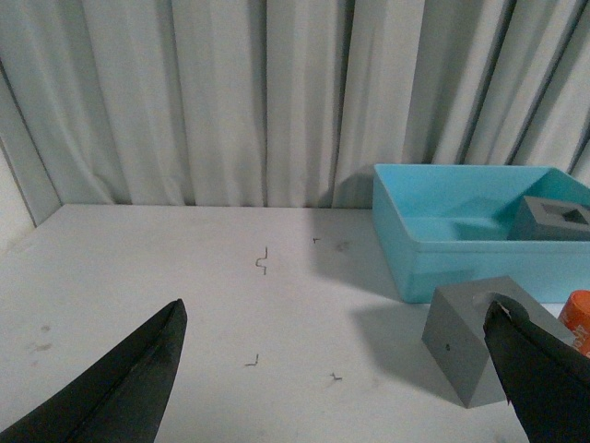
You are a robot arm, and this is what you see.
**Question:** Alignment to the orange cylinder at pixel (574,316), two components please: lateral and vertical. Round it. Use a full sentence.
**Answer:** Pointing the fingers straight at the orange cylinder at pixel (574,316) calls for a shift of 0.27 m right and 0.19 m down.

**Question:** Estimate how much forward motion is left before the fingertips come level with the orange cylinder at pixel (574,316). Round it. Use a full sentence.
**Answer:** Along the gripper's pointing direction, the orange cylinder at pixel (574,316) lies ahead of the fingertips by 0.19 m.

